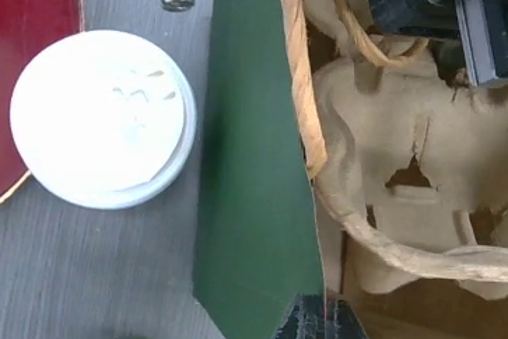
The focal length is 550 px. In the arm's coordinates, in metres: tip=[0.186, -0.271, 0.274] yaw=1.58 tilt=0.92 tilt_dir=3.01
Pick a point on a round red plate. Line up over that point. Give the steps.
Round red plate: at (7, 2)
Going straight down, the gripper lands at: (260, 274)
Gap right in the picture ≈ -0.169 m
Gap up in the picture ≈ 0.182 m
Picture right, in the arm's axes = (cos(yaw), sin(yaw)) = (cos(1.58), sin(1.58)) = (-0.009, 1.000)
Picture up, in the arm's axes = (-sin(yaw), cos(yaw)) = (-1.000, -0.009)
Move = gap right · picture right + gap up · picture up = -0.169 · (-0.009, 1.000) + 0.182 · (-1.000, -0.009) = (-0.180, -0.171) m
Target = tip + move = (0.186, -0.271) + (-0.180, -0.171) = (0.006, -0.442) m
Distance to move = √((-0.180)² + (-0.171)²) = 0.248 m
Lined up before the move (within 0.02 m)? 0.248 ≥ 0.02, so no
